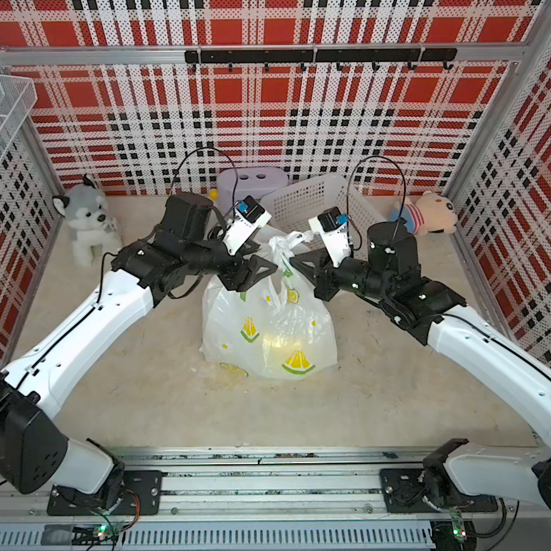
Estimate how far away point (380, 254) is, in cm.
59.7
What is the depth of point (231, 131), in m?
1.113
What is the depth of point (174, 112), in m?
1.060
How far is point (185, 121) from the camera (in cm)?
108.1
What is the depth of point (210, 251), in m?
0.640
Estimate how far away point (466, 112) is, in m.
1.056
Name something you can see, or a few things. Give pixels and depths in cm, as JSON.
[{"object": "grey husky plush toy", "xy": [95, 231], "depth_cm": 100.9}, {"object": "white wire mesh shelf", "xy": [6, 101], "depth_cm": 91.8}]
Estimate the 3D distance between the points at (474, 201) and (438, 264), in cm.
23.4
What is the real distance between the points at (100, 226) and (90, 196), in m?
0.073
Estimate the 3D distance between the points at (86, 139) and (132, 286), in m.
0.738
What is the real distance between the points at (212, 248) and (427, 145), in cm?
80.5
